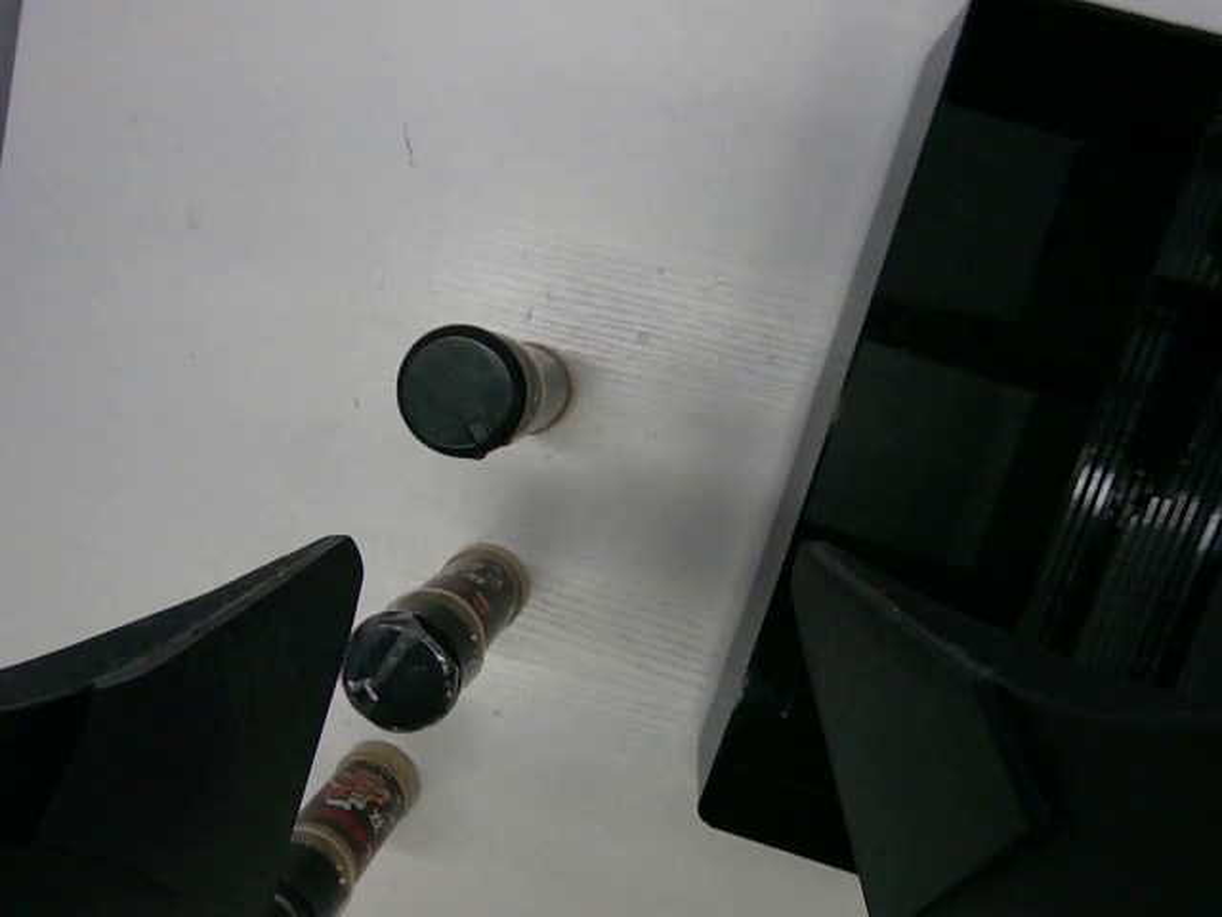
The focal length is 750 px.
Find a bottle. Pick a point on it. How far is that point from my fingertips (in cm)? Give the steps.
Where the fingertips would meet: pixel (576, 555), depth ≈ 14.9 cm
Bottle: pixel (413, 658), depth ≈ 23.8 cm
Ahead = object depth − fingertip depth = 23.8 − 14.9 = 8.9 cm
Right of the fingertips ≈ -5.5 cm
Down from the fingertips ≈ 4.3 cm
Distance = √(ahead² + right² + down²) = √(8.9² + (-5.5)² + 4.3²) = 11.3 cm
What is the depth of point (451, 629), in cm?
24.7
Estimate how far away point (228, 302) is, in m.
0.34
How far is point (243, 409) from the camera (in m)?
0.35
